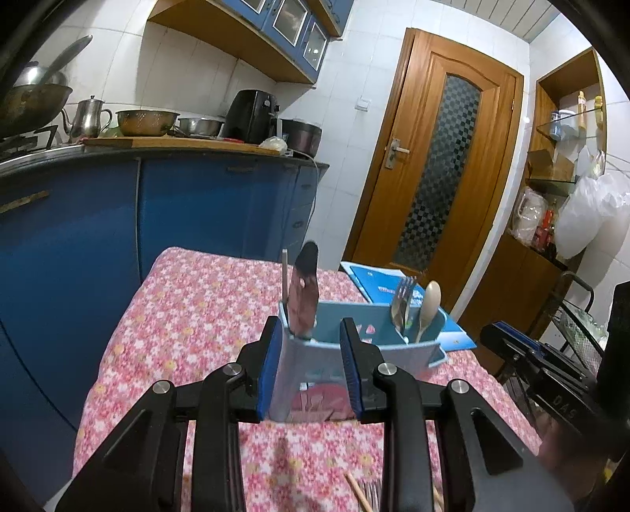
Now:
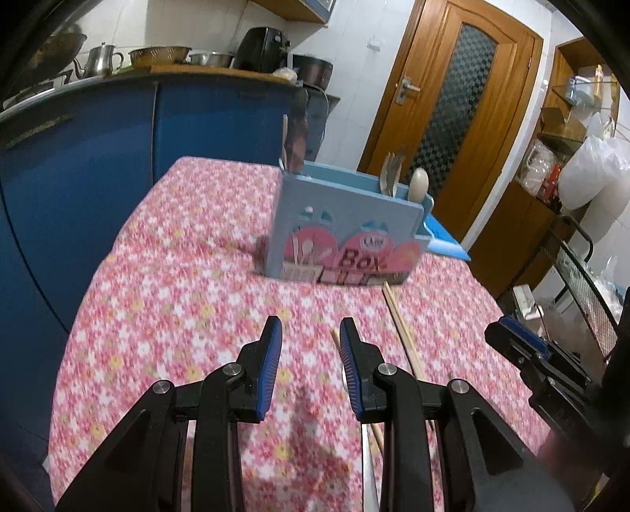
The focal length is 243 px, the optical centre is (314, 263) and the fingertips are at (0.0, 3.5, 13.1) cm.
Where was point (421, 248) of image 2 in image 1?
[434, 371]
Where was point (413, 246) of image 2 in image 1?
[426, 374]
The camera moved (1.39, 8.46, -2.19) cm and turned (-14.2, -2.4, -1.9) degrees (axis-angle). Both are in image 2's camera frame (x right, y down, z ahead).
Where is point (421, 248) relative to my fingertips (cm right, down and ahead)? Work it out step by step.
Same point in image 1: (434, 371)
Lens distortion: too large to triangulate
Depth by eye: about 27.3 cm
Right of the camera: about 13.0 cm
Down from the camera: about -1.7 cm
From the fingertips = (right, down, depth) - fingertips = (13.0, -1.7, 27.3) - (0.0, 3.5, 13.1) = (13.0, -5.2, 14.2) cm
Between the fingers? no
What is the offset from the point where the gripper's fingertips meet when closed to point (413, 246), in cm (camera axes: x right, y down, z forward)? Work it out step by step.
Same point in image 1: (426, 374)
Lens distortion: too large to triangulate
Depth by eye: about 26.2 cm
Right of the camera: about 11.4 cm
Down from the camera: about -1.9 cm
From the fingertips = (right, down, depth) - fingertips = (11.4, -1.9, 26.2) - (0.0, 3.5, 13.1) = (11.4, -5.4, 13.1) cm
Between the fingers? no
